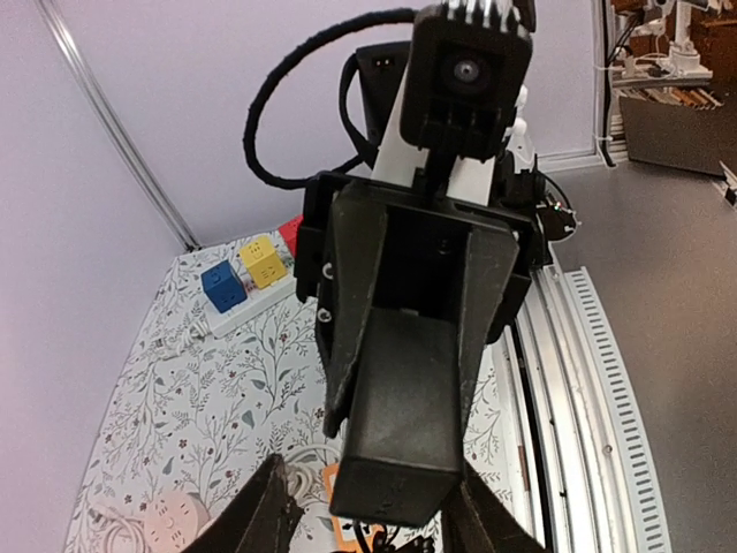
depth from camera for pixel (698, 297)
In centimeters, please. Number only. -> 43.6
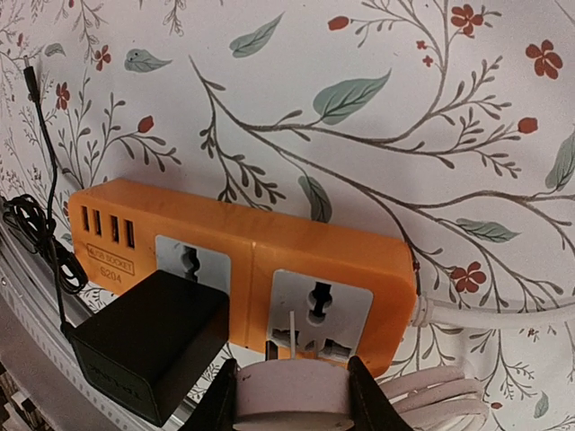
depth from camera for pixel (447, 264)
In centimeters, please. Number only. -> 11.3
